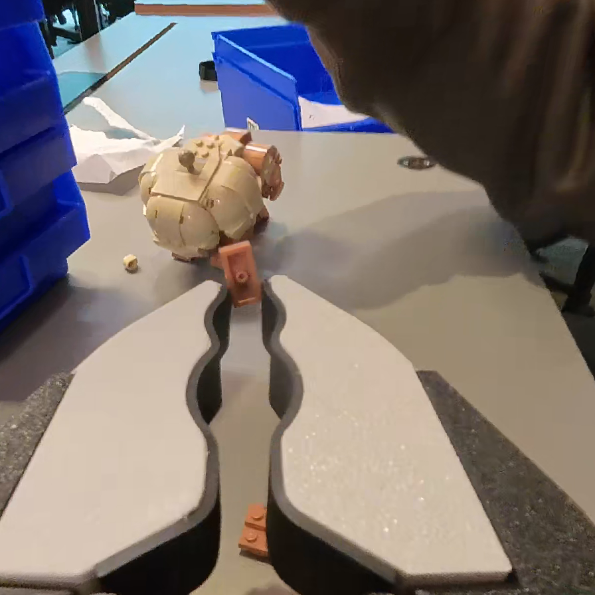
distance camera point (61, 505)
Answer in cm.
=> about 6.7 centimetres
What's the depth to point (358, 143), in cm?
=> about 57.8 centimetres
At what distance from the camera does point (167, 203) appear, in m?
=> about 0.319 metres
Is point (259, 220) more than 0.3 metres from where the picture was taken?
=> yes
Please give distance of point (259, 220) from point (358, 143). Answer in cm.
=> about 19.9 centimetres
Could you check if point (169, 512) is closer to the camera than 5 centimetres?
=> no
